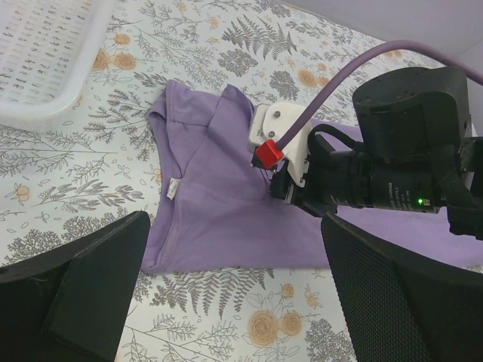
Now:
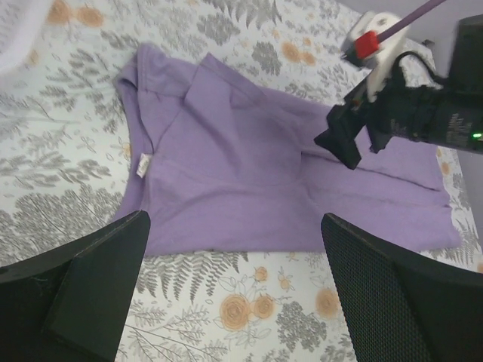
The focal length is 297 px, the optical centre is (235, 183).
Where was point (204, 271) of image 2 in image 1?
[232, 288]
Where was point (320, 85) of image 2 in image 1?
[337, 107]
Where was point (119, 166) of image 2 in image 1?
[151, 190]
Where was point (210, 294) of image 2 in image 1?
[238, 310]
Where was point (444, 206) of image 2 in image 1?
hidden
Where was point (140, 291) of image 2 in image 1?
[172, 306]
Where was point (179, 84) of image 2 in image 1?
[204, 114]
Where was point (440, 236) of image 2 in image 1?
[478, 252]
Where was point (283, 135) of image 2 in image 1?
hidden
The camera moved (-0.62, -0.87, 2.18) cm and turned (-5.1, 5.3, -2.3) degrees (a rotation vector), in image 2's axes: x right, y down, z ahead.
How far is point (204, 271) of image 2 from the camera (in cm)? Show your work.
Match in image 1: (232, 288)
Lens distortion: small
Without the rotation = (232, 288) rotated by (5.1, -5.3, 2.3) degrees = (201, 259)
Parallax in y = 259 − 271 = -12 px
Pixels from centre = 259 − 183 = 76 px
Depth = (focal length × move down − pixels from centre × move ahead) / parallax = (297 × (-0.87) − 76 × 2.18) / (-12) = (-258.39 − 165.68) / (-12) = -424.07 / (-12) = 35.3 cm
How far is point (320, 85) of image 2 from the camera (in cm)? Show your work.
Match in image 1: (337, 107)
Lens distortion: small
Without the rotation = (337, 107) rotated by (5.1, -5.3, 2.3) degrees = (313, 84)
Parallax in x = 313 − 320 = -7 px, too small to triangulate
Depth by eye ≈ 53.0 cm
